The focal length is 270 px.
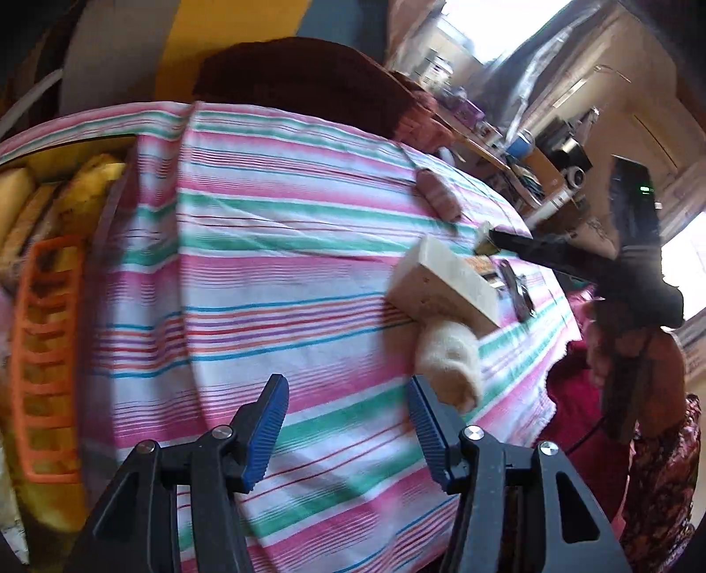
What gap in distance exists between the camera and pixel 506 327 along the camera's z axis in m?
0.321

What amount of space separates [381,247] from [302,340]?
13.7 centimetres

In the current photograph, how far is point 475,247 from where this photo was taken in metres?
0.380

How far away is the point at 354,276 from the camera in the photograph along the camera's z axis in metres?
0.228

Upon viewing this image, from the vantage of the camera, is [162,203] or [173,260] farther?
[162,203]

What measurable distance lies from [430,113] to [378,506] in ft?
2.098

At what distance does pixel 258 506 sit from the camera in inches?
4.35

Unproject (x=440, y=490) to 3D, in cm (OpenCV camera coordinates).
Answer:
(7.0, 13.9, 16.3)

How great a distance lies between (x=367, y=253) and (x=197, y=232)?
15.1cm

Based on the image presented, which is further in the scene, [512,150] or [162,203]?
[512,150]

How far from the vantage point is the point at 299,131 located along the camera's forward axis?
1.003ft

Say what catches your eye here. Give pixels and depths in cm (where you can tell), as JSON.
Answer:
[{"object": "pale rectangular cardboard box", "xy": [441, 282], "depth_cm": 20.0}, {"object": "orange slotted plastic basket", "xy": [44, 353]}, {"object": "cream rolled sock", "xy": [448, 362], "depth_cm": 17.5}]

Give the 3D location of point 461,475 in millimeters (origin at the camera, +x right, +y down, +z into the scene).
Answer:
(32, 48, 61)

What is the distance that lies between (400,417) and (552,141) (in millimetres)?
2688

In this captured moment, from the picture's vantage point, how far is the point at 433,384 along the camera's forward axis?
178 millimetres

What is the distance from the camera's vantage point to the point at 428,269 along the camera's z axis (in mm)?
198

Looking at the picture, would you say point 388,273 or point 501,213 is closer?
point 388,273

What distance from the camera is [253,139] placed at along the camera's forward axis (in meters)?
0.254
